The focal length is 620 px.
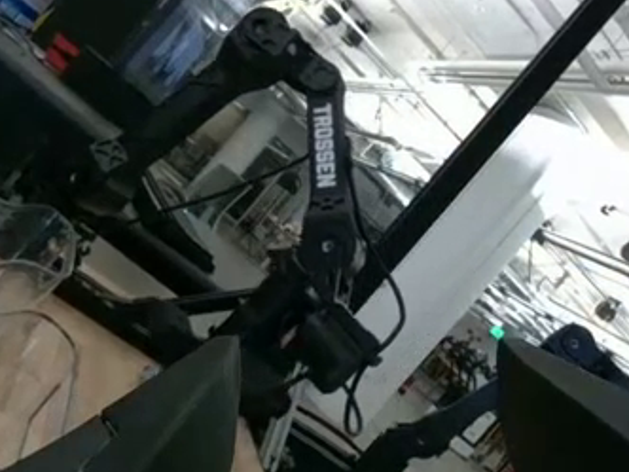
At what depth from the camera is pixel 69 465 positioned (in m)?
0.06

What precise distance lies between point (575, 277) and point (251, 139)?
2.14 m

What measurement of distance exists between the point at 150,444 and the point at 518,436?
0.191 ft

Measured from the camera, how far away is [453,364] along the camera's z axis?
389.7cm

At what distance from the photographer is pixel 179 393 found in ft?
0.27

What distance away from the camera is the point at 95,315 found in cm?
57.0

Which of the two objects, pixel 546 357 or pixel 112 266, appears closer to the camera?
pixel 546 357

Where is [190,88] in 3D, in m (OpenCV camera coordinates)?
(-0.133, -0.158, 0.661)

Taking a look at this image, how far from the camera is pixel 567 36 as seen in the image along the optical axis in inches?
32.00

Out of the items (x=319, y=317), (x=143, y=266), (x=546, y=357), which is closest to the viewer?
(x=546, y=357)

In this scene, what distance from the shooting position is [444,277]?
3122 millimetres

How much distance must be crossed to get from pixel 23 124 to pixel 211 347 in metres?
0.78

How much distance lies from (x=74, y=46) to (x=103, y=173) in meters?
0.40

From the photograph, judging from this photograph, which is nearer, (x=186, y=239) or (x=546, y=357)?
(x=546, y=357)

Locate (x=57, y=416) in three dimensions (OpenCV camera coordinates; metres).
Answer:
(-0.174, 0.122, 0.409)

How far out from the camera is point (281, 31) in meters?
0.67

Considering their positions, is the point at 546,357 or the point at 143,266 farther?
the point at 143,266

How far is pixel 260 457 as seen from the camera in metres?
0.58

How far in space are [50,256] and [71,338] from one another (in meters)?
0.09

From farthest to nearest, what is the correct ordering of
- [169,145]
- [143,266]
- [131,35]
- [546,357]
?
[131,35]
[143,266]
[169,145]
[546,357]

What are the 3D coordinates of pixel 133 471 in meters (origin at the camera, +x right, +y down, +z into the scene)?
(-0.018, 0.024, 0.061)

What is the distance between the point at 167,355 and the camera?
0.61 meters
